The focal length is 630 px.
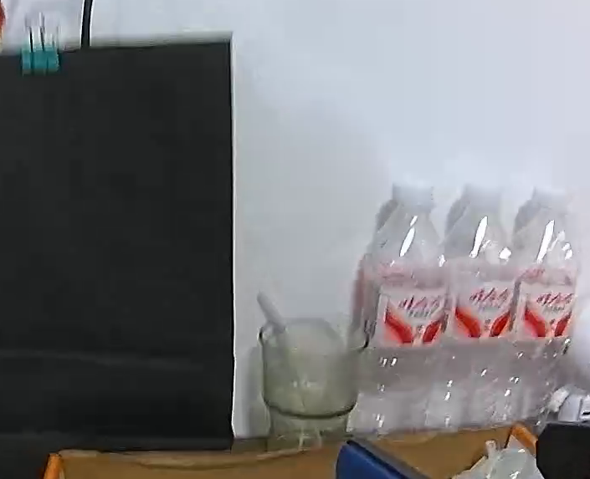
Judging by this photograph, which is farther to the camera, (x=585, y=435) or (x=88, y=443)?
(x=88, y=443)

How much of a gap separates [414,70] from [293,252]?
0.578ft

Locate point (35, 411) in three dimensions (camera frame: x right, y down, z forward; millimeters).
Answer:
(-172, 116, 382)

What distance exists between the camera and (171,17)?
1.458ft

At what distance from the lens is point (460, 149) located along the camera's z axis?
19.73 inches

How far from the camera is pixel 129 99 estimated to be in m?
0.36

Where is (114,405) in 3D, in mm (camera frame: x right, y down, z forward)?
(-117, 110, 390)

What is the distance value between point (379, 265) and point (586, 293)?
22.9 centimetres

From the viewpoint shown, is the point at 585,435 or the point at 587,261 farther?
the point at 587,261

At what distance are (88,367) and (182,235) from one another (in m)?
0.11

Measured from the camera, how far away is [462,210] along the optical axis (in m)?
0.49

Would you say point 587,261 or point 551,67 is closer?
point 551,67

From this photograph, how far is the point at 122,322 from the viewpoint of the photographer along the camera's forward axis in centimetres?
38.0

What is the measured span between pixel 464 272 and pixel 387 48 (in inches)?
7.23

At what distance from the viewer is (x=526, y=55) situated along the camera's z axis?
49.1cm

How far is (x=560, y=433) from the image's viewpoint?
0.628 feet

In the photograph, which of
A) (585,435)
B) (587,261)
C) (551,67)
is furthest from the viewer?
(587,261)

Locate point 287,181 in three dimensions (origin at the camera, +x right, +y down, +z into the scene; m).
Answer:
(-0.005, -0.045, 0.488)

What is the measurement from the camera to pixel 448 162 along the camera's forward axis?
50.3cm

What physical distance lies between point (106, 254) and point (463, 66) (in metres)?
0.32

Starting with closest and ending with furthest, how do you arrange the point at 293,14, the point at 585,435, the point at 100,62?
the point at 585,435 → the point at 100,62 → the point at 293,14

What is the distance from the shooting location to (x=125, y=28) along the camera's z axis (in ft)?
1.45

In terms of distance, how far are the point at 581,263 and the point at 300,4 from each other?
338mm
